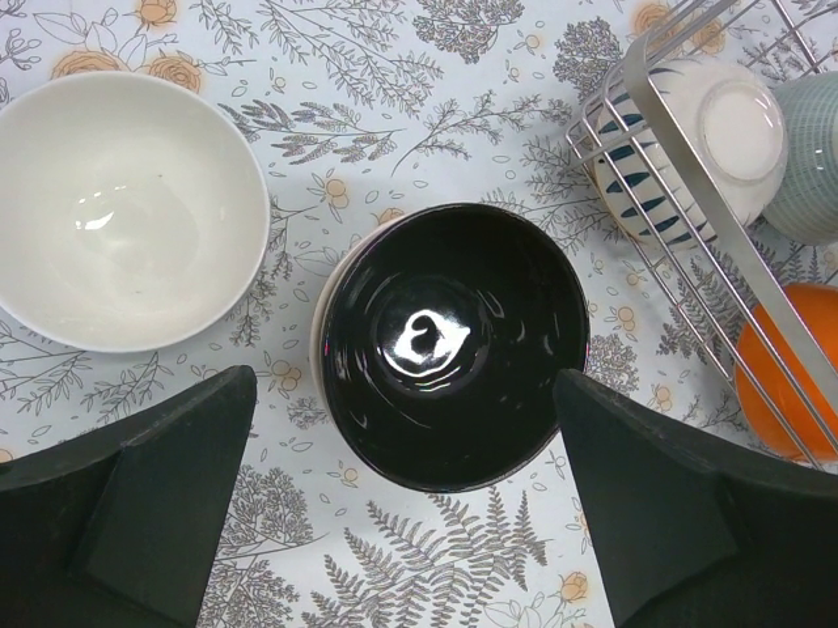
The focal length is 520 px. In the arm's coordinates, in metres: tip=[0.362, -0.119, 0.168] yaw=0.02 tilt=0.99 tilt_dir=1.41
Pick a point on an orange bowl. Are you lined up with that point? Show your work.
Orange bowl: pixel (816, 301)
Going straight down, the gripper lands at: (364, 376)
Offset right in the picture ≈ 0.278 m
Offset up in the picture ≈ 0.042 m
Picture right, in the arm's axes = (cos(yaw), sin(yaw)) = (cos(0.02), sin(0.02)) = (1.000, 0.020)
Picture up, in the arm's axes = (-sin(yaw), cos(yaw)) = (-0.020, 1.000)
Move = offset right * picture right + offset up * picture up = 0.278 * (1.000, 0.020) + 0.042 * (-0.020, 1.000) = (0.277, 0.048) m
Goal = tip + move = (0.362, -0.119) + (0.277, 0.048) = (0.639, -0.071) m
Length of the move = sqrt(0.277^2 + 0.048^2) = 0.281 m
Lined up (within 0.02 m)? 0.281 >= 0.02, so no
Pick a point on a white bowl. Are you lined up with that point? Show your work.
White bowl: pixel (135, 206)
Going straight down, the gripper lands at: (364, 376)
Offset right in the picture ≈ -0.106 m
Offset up in the picture ≈ 0.084 m
Picture right, in the arm's axes = (cos(yaw), sin(yaw)) = (cos(0.02), sin(0.02)) = (1.000, 0.020)
Picture up, in the arm's axes = (-sin(yaw), cos(yaw)) = (-0.020, 1.000)
Move = offset right * picture right + offset up * picture up = -0.106 * (1.000, 0.020) + 0.084 * (-0.020, 1.000) = (-0.108, 0.082) m
Goal = tip + move = (0.362, -0.119) + (-0.108, 0.082) = (0.254, -0.037) m
Length of the move = sqrt((-0.108)^2 + 0.082^2) = 0.136 m
Lined up (within 0.02 m)? 0.136 >= 0.02, so no
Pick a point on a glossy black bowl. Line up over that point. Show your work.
Glossy black bowl: pixel (455, 317)
Going straight down, the gripper lands at: (364, 376)
Offset right in the picture ≈ 0.045 m
Offset up in the picture ≈ 0.027 m
Picture right, in the arm's axes = (cos(yaw), sin(yaw)) = (cos(0.02), sin(0.02)) = (1.000, 0.020)
Picture up, in the arm's axes = (-sin(yaw), cos(yaw)) = (-0.020, 1.000)
Move = offset right * picture right + offset up * picture up = 0.045 * (1.000, 0.020) + 0.027 * (-0.020, 1.000) = (0.044, 0.028) m
Goal = tip + move = (0.362, -0.119) + (0.044, 0.028) = (0.406, -0.091) m
Length of the move = sqrt(0.044^2 + 0.028^2) = 0.052 m
Lined up before the move (within 0.02 m)? 0.052 >= 0.02, so no
